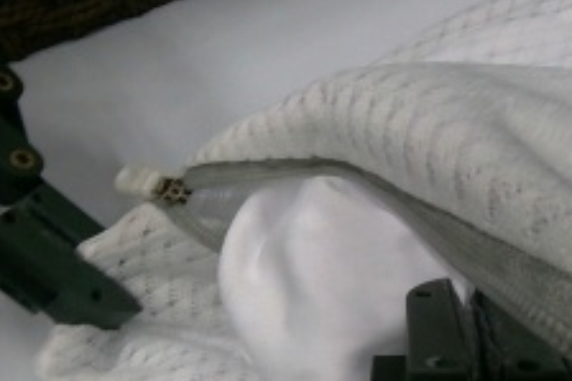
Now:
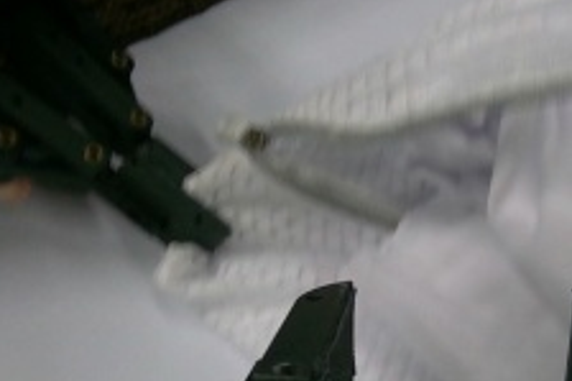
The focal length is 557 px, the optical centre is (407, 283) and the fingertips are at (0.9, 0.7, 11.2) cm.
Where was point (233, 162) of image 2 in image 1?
[146, 221]
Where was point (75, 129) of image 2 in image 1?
out of view
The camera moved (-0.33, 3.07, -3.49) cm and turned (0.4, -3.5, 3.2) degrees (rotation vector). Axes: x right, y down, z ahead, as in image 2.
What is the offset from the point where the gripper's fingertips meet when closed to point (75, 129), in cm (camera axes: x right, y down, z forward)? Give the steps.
In image 1: out of view, so can't triangulate
Estimated depth ≈ 16.9 cm
Right of the camera = (x - centre x) × depth / focal length = (75 - 407) × 16.9 / 557 = -10.1 cm
Down from the camera = (y - centre y) × depth / focal length = (129 - 283) × 16.9 / 557 = -4.7 cm
Offset = (right, down, depth) - fingertips = (-10.1, -4.7, 16.9) - (0.9, 0.7, 11.2) = (-11.0, -5.4, 5.7) cm
If I closed now, would that point be between the fingertips? no
